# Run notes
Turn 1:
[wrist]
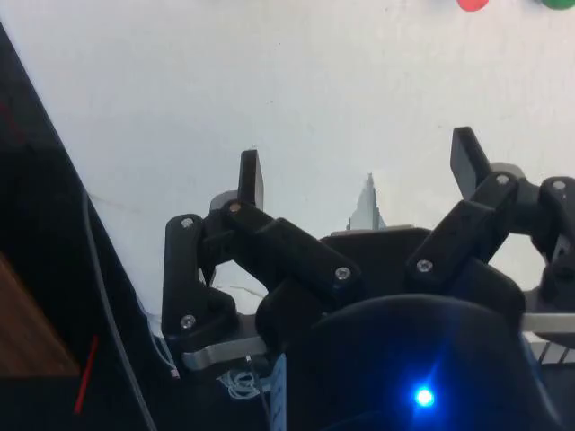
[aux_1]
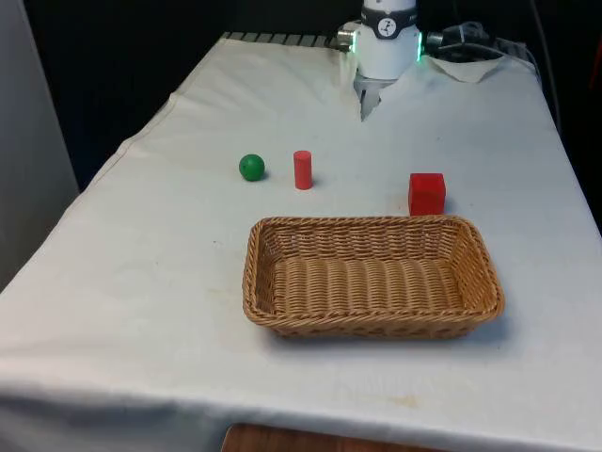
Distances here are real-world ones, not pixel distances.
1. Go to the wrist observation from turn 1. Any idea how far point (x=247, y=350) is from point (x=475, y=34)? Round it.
51cm.
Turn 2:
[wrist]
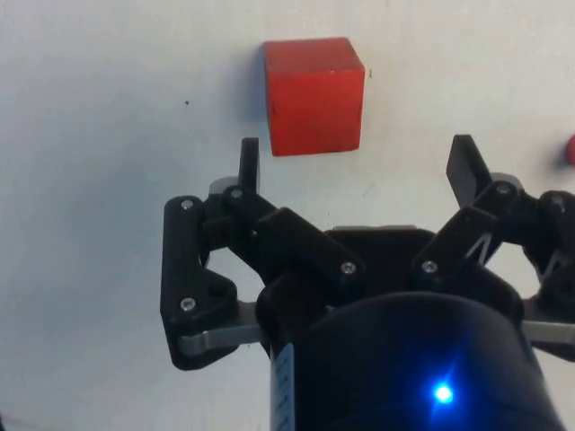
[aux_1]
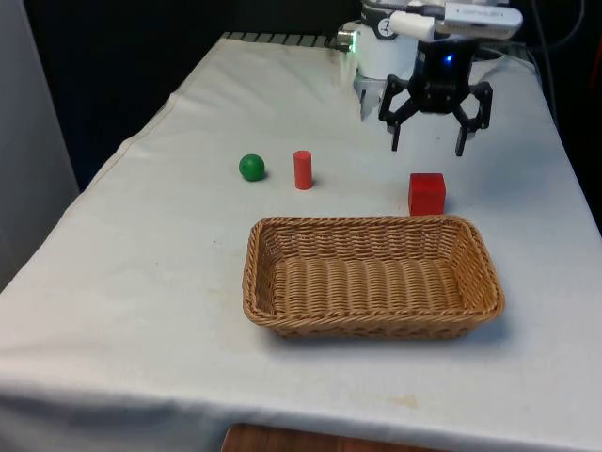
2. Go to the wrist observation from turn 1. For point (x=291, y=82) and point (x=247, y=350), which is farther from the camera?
Point (x=291, y=82).
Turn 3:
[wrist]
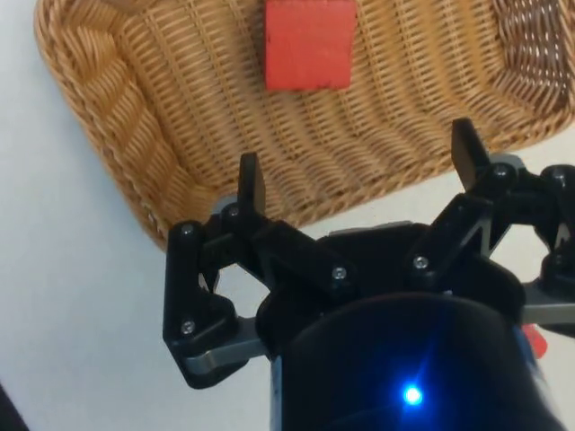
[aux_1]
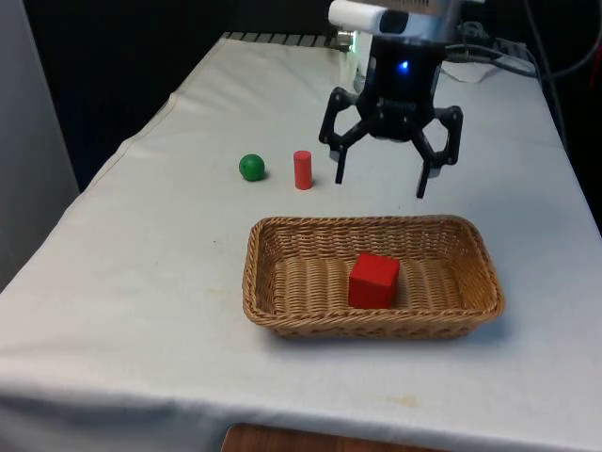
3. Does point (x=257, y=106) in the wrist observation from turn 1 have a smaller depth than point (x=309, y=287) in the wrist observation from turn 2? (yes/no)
No.
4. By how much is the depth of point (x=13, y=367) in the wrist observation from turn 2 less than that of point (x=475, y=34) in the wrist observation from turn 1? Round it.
10cm.
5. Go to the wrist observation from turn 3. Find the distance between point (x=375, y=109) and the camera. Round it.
39cm.
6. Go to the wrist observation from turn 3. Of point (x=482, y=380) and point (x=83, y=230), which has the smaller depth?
Point (x=482, y=380).
